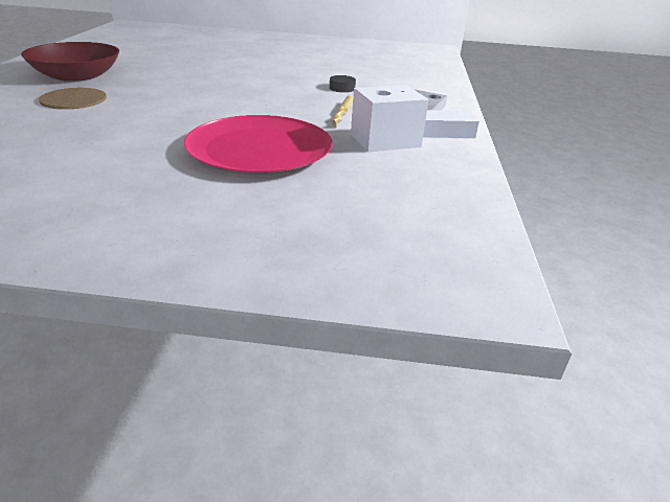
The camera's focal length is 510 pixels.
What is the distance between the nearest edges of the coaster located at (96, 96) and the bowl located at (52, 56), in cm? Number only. 3
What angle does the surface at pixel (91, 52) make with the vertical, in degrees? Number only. 38
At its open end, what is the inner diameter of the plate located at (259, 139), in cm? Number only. 17
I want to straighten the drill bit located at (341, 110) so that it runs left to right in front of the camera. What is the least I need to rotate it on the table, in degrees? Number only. 78
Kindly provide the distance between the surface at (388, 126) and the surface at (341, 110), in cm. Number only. 13
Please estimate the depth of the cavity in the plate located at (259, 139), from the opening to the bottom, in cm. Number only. 1
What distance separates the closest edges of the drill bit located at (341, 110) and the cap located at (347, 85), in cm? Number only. 5
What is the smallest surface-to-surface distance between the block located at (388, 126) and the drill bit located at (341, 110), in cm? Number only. 3
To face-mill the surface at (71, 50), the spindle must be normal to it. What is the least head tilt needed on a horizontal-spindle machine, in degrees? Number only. 35
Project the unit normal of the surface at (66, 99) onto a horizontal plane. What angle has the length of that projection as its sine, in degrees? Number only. 0
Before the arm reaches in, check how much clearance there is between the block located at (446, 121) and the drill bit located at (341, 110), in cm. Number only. 10
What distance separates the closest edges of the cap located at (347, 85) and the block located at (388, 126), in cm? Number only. 18
